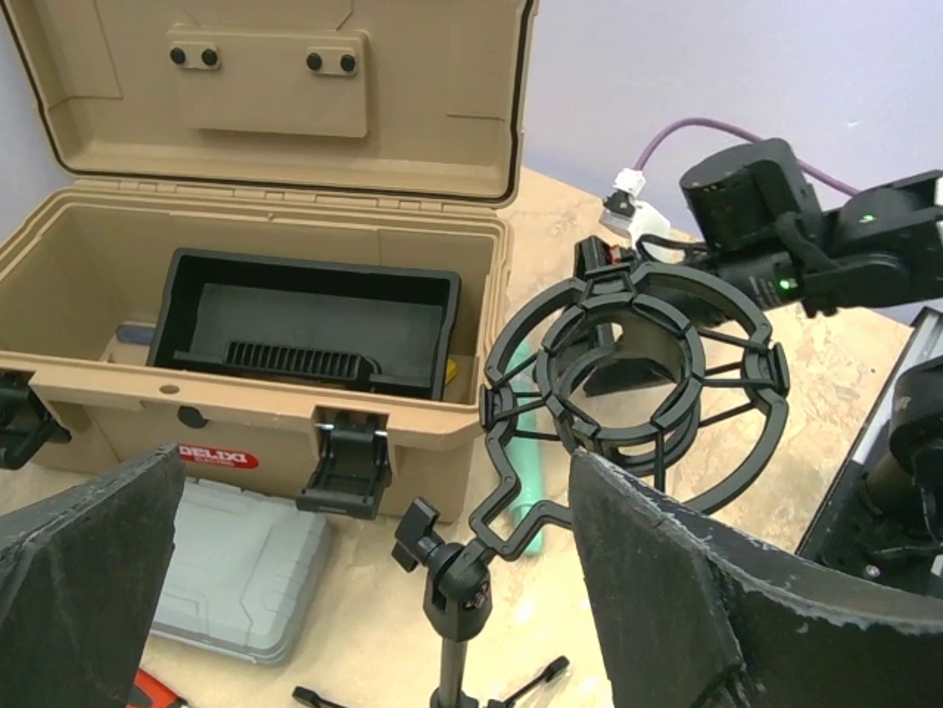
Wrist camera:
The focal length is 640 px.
Figure out whether the grey plastic case at (251, 545) lies left or right of the hand.

left

